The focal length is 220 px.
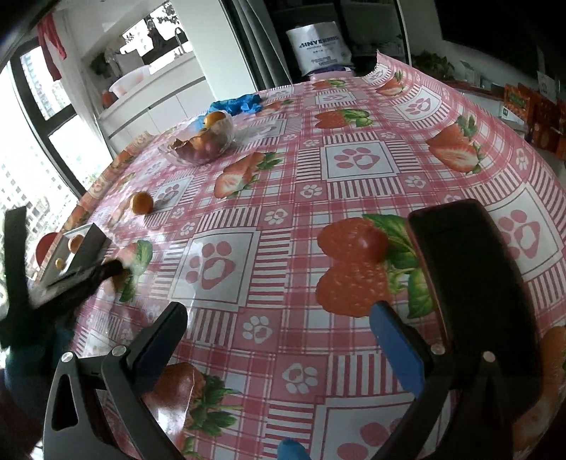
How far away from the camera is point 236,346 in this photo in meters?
0.12

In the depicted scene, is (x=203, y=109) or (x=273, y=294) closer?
(x=273, y=294)

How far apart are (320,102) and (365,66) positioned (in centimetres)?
128.9

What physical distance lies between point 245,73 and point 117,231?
45.73 inches

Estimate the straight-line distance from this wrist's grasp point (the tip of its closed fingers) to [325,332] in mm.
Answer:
33

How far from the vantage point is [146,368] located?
0.06m

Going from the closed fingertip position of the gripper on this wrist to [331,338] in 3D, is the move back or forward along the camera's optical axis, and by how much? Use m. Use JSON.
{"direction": "back", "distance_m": 0.019}

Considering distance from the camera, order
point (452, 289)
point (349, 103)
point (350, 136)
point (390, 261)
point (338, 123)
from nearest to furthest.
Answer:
point (452, 289) < point (390, 261) < point (350, 136) < point (338, 123) < point (349, 103)

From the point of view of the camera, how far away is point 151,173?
36.6 centimetres

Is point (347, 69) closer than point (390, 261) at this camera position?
No

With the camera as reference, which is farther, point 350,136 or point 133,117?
point 133,117

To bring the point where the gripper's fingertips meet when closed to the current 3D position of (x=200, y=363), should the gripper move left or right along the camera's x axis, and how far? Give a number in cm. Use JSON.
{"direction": "left", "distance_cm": 5.1}

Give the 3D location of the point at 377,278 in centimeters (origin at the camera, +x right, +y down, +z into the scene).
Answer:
(6.2, 2.2, 12.2)

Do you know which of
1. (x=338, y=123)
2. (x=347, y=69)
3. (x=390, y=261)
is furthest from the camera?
(x=347, y=69)

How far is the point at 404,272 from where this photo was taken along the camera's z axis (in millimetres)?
118

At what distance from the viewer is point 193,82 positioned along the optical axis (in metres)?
1.06

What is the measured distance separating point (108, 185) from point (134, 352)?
611 mm

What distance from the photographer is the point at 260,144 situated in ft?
0.91

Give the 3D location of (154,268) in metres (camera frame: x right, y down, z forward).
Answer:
(-0.122, 0.026, 0.190)

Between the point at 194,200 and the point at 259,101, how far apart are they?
1.173 ft

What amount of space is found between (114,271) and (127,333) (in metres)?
0.08

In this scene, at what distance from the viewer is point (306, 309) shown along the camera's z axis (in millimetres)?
125

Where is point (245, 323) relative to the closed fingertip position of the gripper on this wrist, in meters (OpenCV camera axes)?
(-0.022, 0.015, 0.000)

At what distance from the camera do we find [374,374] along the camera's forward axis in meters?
0.09

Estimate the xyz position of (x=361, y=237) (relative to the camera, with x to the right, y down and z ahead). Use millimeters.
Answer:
(52, -3, 129)

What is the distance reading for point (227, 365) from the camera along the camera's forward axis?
0.376 feet

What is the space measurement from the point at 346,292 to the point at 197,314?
0.10 meters
